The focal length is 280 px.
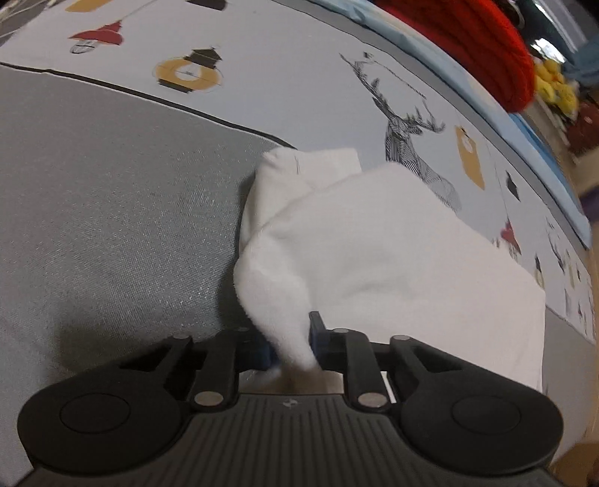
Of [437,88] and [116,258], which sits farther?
[437,88]

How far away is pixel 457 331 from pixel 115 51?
0.41m

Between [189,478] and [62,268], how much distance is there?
15.2 centimetres

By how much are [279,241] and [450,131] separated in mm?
368

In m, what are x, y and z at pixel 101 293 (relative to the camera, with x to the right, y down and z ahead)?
(-0.109, 0.025, 0.131)

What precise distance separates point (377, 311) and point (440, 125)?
328mm

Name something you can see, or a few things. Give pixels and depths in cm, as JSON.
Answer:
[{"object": "white garment", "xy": [374, 255], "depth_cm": 17.9}, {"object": "grey bedspread", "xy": [112, 224], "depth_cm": 14.5}]

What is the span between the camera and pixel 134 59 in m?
0.18

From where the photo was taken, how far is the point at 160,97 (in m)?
0.18

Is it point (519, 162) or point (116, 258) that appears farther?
point (519, 162)

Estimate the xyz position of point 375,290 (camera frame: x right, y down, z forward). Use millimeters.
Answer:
(54, 26, 178)

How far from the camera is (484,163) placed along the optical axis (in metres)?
0.38

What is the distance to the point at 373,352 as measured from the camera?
0.09m

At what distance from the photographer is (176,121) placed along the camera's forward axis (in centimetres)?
18.2

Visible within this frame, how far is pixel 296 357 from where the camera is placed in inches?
4.39

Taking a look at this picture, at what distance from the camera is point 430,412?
51 mm

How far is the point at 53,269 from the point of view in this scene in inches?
4.77

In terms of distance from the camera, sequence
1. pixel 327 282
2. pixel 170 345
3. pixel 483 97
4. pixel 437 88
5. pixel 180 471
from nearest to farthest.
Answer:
pixel 180 471
pixel 170 345
pixel 327 282
pixel 437 88
pixel 483 97
